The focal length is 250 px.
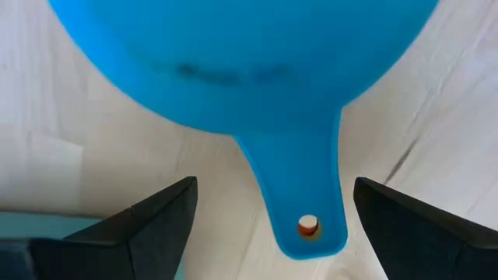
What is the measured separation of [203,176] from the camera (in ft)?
0.399

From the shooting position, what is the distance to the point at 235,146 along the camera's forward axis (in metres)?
0.116

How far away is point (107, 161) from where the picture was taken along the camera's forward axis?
12.2 cm

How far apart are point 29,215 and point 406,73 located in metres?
0.194

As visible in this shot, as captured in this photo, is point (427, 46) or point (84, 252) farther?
point (427, 46)

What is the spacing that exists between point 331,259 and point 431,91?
9.5cm

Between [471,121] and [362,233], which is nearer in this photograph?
[471,121]

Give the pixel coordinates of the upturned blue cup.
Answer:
(233, 63)

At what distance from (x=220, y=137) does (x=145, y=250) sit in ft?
0.193

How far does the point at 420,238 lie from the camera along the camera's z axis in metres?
0.070

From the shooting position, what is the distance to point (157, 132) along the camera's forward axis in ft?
0.378

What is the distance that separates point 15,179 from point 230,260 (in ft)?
0.393

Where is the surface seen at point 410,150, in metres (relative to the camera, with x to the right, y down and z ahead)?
(0.071, 0.003, 0.112)

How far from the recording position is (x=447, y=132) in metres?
0.108

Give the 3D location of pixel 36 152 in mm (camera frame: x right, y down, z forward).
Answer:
(-106, 5, 122)

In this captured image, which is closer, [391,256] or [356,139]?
[391,256]

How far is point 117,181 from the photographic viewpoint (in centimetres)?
12.6

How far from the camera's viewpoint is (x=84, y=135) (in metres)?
0.118
